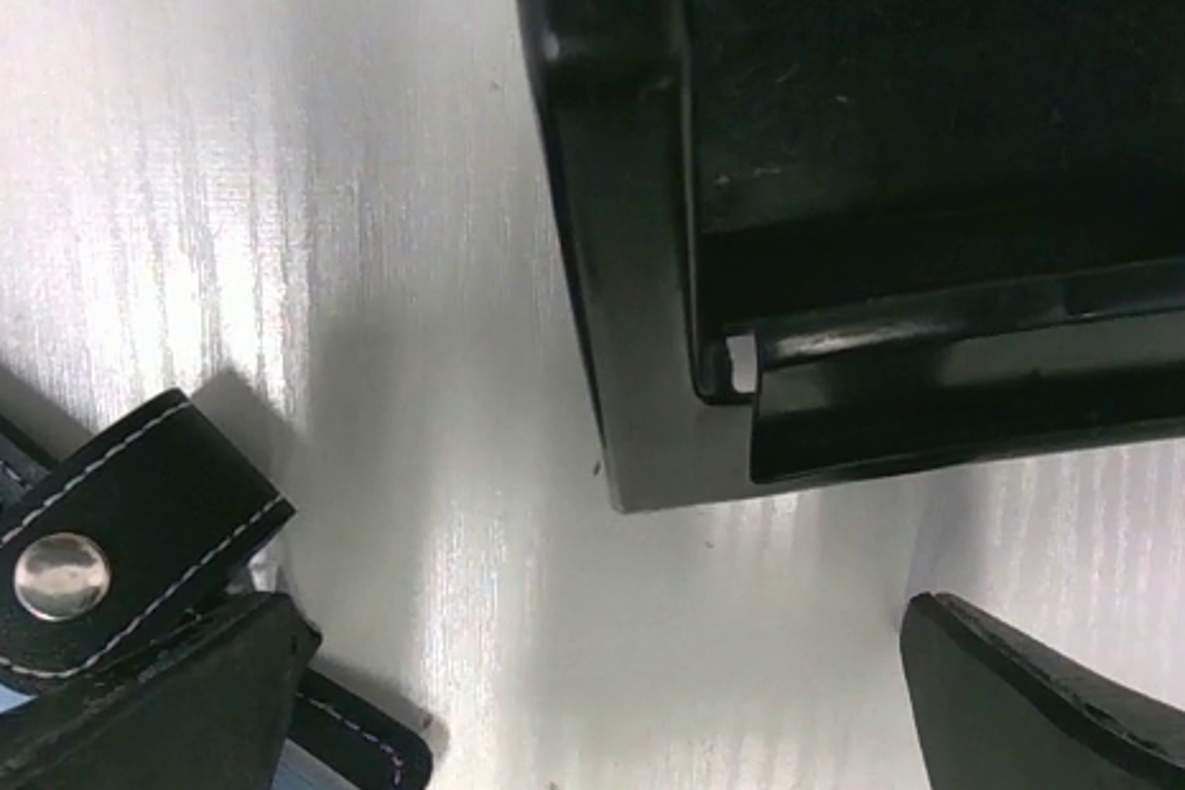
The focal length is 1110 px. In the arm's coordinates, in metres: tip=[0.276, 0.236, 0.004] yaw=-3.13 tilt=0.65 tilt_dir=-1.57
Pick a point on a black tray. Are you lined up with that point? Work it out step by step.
Black tray: at (1058, 161)
Spot straight below the gripper: (586, 612)
Error right in the picture ≈ 0.059 m
Error up in the picture ≈ 0.059 m
Picture right, in the arm's axes = (cos(yaw), sin(yaw)) = (cos(-3.13), sin(-3.13)) = (-1.000, -0.012)
Picture up, in the arm's axes = (-sin(yaw), cos(yaw)) = (0.012, -1.000)
Move = error right × picture right + error up × picture up = 0.059 × (-1.000, -0.012) + 0.059 × (0.012, -1.000) = (-0.058, -0.060) m
Target = tip + move = (0.276, 0.236) + (-0.058, -0.060) = (0.218, 0.176) m
Distance to move = √((-0.058)² + (-0.060)²) = 0.083 m
Lined up (within 0.02 m)? 0.083 ≥ 0.02, so no
